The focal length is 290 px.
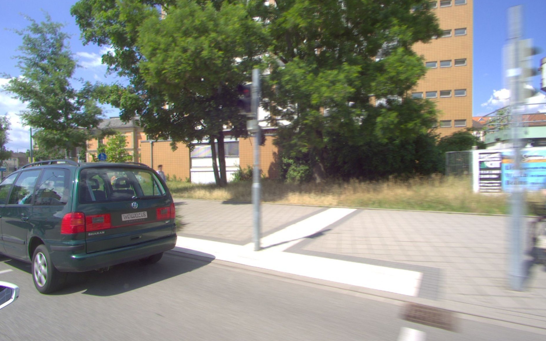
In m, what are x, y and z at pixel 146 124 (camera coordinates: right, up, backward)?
(-7.84, 2.74, -17.90)

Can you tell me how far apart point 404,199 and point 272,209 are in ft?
15.8

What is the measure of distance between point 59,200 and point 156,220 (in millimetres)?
1297

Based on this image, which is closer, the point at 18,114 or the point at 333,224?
the point at 333,224

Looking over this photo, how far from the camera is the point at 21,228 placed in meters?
4.04

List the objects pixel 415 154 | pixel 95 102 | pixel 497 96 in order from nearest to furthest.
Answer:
pixel 95 102 < pixel 497 96 < pixel 415 154

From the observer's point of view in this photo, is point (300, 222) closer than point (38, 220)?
No

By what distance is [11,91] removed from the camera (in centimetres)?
935

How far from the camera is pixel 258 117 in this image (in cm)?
569

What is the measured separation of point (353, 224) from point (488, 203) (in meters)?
4.76

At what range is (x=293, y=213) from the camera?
32.1 feet

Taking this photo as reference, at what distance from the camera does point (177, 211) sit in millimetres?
4288

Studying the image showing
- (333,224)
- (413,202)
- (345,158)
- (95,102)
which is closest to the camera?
(333,224)

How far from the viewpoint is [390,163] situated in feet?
60.6

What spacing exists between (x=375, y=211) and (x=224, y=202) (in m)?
6.82

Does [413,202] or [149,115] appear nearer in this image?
[413,202]

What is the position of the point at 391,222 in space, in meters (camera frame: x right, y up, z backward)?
(3.21, -1.37, -7.74)

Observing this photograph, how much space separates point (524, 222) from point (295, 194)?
10.5 meters

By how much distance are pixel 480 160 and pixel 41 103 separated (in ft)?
50.1

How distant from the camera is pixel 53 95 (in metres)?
9.09

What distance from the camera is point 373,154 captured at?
19.3 m

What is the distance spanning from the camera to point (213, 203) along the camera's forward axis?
1305 cm

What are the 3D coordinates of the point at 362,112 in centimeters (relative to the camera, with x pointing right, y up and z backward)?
(393, 246, -1269)
